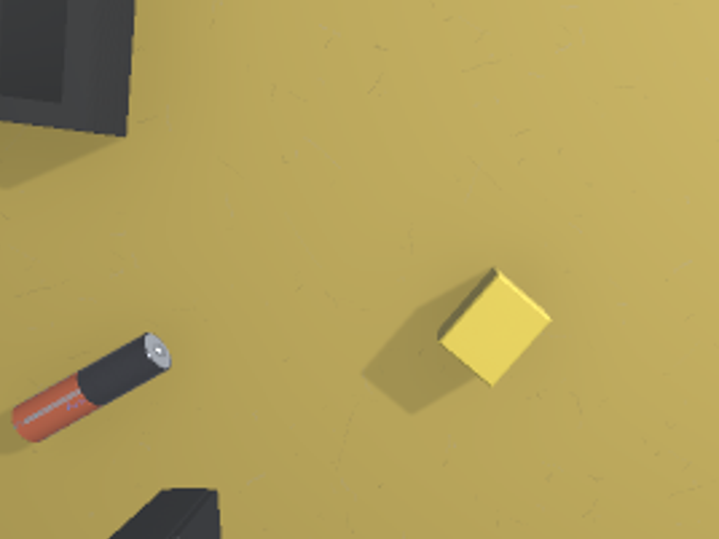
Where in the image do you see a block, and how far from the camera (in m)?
(492, 328), 0.222 m

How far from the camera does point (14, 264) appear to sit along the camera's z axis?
0.26m

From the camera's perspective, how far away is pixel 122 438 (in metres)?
0.27

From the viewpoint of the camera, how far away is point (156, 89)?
0.25 meters

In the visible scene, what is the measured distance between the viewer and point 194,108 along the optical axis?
0.815 ft

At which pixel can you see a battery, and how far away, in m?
(92,387), 0.248 m
